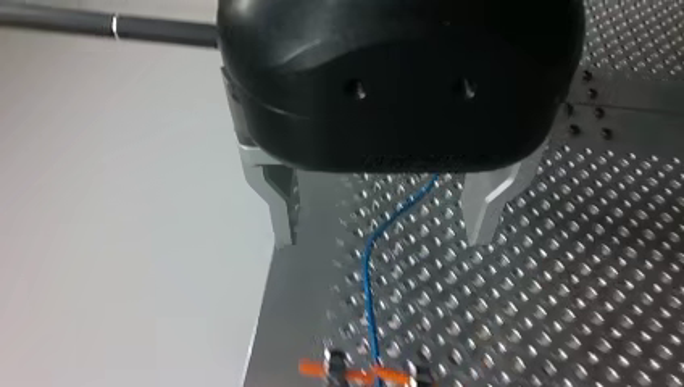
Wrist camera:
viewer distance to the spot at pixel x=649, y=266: 375 millimeters
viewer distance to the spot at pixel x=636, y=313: 347 millimeters
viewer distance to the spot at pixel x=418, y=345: 325 millimeters
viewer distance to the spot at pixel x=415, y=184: 416 millimeters
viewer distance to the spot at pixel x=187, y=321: 331 millimeters
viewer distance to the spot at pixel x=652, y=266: 373 millimeters
